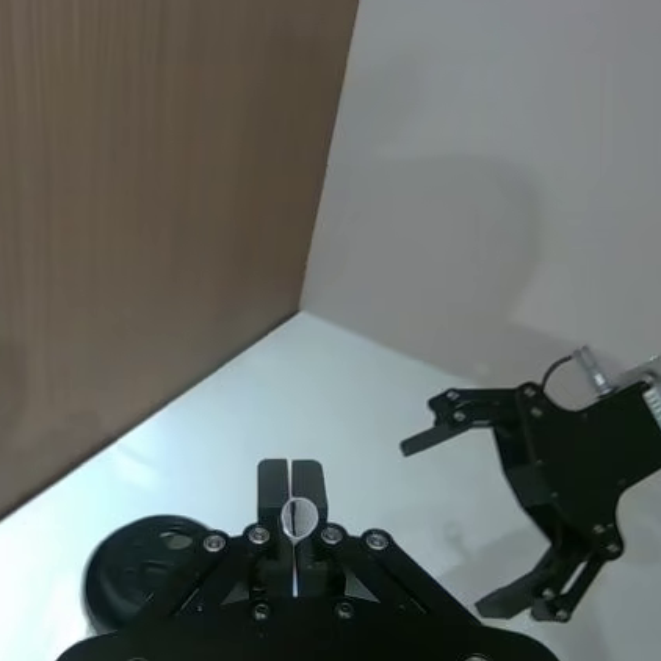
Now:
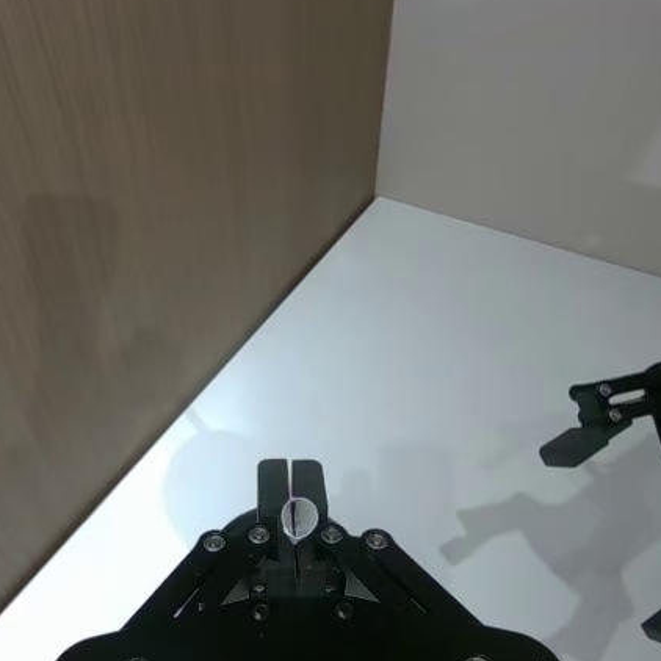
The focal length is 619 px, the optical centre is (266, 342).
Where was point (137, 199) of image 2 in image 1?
[93, 235]
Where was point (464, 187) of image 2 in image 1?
[375, 312]
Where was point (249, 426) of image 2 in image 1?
[153, 477]
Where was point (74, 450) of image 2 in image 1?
out of view
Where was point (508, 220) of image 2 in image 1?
[410, 346]
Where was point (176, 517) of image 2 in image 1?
[66, 546]
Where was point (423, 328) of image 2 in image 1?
[326, 420]
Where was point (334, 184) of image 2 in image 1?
[263, 287]
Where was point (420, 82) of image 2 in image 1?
[346, 218]
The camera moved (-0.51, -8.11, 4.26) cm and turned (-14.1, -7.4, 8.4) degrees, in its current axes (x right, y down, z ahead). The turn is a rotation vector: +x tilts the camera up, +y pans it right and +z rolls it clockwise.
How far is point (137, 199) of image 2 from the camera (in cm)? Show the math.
Match in image 1: (93, 235)
Lens distortion: small
With the camera's turn undone = (93, 235) rotated by (14.1, 7.4, -8.4) degrees = (142, 97)
Disparity in y = 97 − 199 = -102 px
Pixels from centre = 97 − 342 = -245 px
Depth = (focal length × move down − pixels from centre × move ahead) ÷ disparity = (619 × (-8.11) − (-245) × 4.26) ÷ (-102) = (-5020.09 − (-1043.7)) ÷ (-102) = -3976.39 ÷ (-102) = 39.0 cm
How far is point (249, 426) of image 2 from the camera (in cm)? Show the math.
Match in image 1: (153, 477)
Lens distortion: small
With the camera's turn undone = (153, 477) rotated by (14.1, 7.4, -8.4) degrees = (245, 331)
Disparity in y = 331 − 426 = -95 px
Pixels from centre = 331 − 342 = -11 px
Depth = (focal length × move down − pixels from centre × move ahead) ÷ disparity = (619 × (-8.11) − (-11) × 4.26) ÷ (-95) = (-5020.09 − (-46.86)) ÷ (-95) = -4973.23 ÷ (-95) = 52.3 cm
